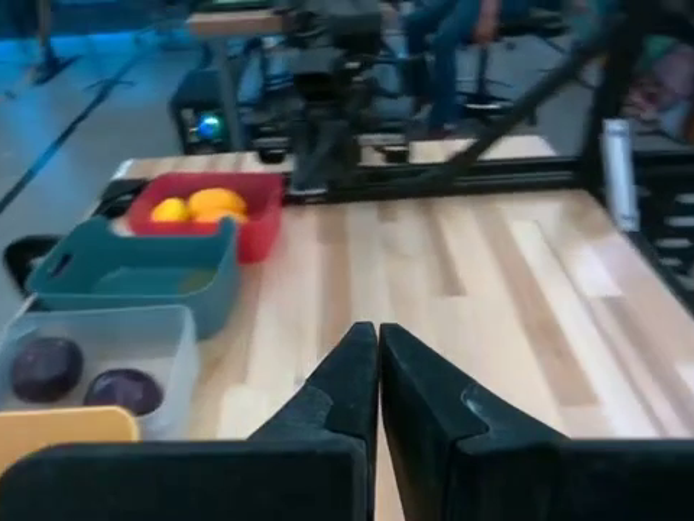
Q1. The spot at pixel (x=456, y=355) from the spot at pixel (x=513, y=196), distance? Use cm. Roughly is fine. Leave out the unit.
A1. 34

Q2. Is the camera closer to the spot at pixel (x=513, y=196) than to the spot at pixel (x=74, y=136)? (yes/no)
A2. yes

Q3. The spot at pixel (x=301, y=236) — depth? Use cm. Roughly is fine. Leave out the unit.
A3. 66

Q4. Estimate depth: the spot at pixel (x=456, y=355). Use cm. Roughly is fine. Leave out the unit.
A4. 48

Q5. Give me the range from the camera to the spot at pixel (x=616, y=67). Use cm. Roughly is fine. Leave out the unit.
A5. 64

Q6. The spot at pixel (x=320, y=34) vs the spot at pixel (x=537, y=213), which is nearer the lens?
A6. spot at pixel (x=320, y=34)

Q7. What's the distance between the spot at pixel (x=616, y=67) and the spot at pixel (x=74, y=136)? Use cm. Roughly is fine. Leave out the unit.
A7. 326

